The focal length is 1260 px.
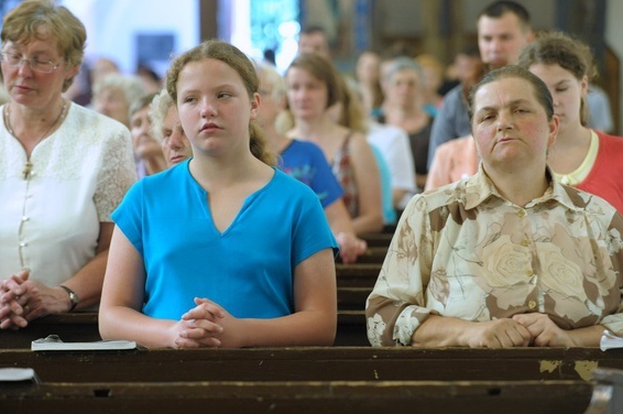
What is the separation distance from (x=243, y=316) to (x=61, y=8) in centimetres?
132

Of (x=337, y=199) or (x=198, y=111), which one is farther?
(x=337, y=199)

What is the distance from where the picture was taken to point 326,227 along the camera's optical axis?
336 cm

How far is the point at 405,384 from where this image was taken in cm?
264

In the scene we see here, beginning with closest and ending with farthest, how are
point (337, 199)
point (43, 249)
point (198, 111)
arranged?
point (198, 111) < point (43, 249) < point (337, 199)

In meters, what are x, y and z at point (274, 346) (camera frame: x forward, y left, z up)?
(3.19, 0.09, -0.35)

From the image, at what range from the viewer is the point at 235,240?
3.27m

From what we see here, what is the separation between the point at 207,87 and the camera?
3.29 meters

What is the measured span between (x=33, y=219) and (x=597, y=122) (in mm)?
6150

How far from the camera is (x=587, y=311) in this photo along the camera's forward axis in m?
3.28

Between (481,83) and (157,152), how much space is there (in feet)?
5.78

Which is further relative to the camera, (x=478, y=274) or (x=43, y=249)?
(x=43, y=249)

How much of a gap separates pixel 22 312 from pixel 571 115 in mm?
1849

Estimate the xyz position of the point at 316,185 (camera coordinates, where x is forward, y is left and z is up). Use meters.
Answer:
(4.86, -0.02, 0.08)

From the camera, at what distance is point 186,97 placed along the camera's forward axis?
10.8 ft

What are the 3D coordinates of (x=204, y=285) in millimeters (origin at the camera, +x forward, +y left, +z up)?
(3269, 279, -204)

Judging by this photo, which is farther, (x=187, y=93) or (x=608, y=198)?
(x=608, y=198)

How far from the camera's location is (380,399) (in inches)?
103

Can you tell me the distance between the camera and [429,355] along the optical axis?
2.96 meters

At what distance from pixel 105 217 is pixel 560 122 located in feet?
4.94

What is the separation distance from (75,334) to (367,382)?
4.59ft

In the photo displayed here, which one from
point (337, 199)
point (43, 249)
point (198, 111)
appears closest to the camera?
point (198, 111)

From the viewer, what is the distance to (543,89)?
344 centimetres
